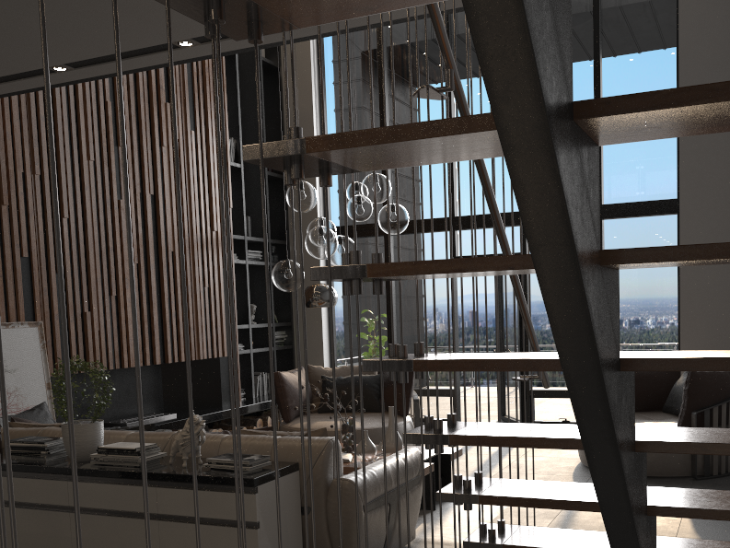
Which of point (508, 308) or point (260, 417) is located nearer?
point (260, 417)

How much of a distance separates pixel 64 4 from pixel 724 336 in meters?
7.07

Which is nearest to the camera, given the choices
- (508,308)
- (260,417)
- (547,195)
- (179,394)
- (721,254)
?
(547,195)

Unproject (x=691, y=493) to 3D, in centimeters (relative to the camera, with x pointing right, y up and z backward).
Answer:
(95, -64, -225)

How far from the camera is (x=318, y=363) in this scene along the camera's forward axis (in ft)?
33.5

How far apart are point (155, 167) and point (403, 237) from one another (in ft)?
10.7

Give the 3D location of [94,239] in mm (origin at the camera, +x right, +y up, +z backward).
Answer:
(-2335, 285, -7183)

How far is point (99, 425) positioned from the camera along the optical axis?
4.32 m

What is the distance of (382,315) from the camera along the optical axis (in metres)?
10.1

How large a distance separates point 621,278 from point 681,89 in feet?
26.3

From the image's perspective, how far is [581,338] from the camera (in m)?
1.46

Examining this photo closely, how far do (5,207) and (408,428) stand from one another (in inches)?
155

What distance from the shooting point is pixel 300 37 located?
145 inches

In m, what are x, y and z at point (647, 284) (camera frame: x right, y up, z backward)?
(3.10, -0.11, -8.76)

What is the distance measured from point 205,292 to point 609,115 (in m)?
7.55

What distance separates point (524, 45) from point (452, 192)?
341 inches

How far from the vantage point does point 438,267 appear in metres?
1.66

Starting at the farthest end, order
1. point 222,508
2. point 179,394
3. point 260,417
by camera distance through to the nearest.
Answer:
1. point 260,417
2. point 179,394
3. point 222,508

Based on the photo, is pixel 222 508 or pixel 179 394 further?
pixel 179 394

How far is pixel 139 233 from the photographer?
25.2 ft

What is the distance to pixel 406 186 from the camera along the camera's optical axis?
1005 centimetres

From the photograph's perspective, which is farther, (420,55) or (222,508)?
(420,55)

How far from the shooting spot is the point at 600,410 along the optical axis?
1.60 meters
